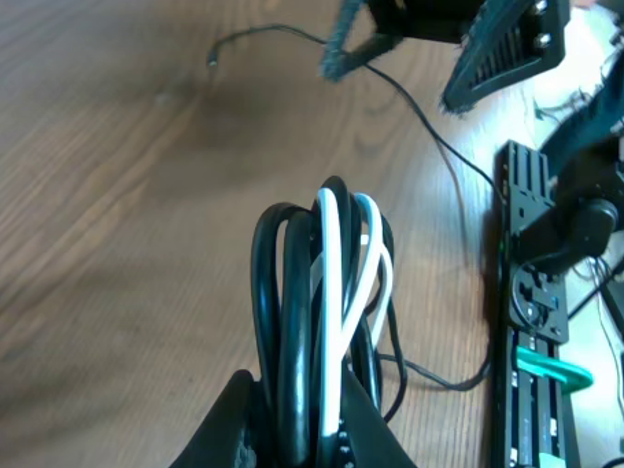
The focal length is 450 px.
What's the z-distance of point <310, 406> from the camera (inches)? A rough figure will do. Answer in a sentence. In this image, the depth of point <310, 406> is roughly 3in.
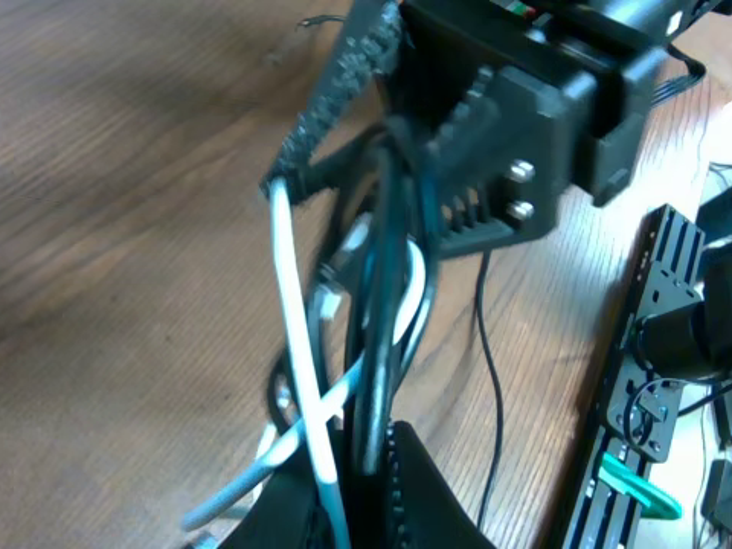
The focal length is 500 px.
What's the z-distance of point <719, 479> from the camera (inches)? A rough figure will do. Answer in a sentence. In this image, the depth of point <719, 479> is roughly 64in.
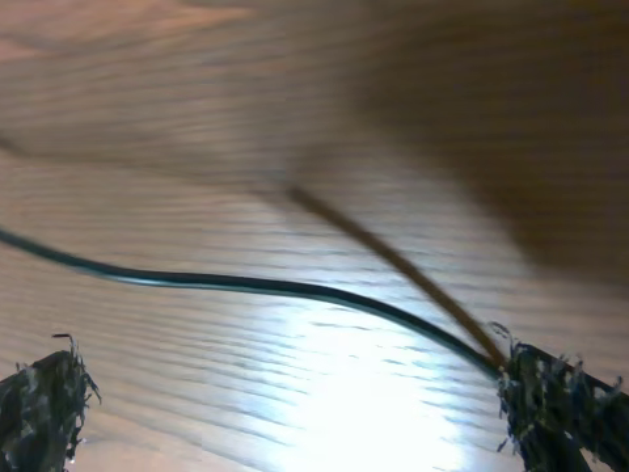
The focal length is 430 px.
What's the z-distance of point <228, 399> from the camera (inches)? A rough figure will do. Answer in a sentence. In this image, the depth of point <228, 399> is roughly 7in.
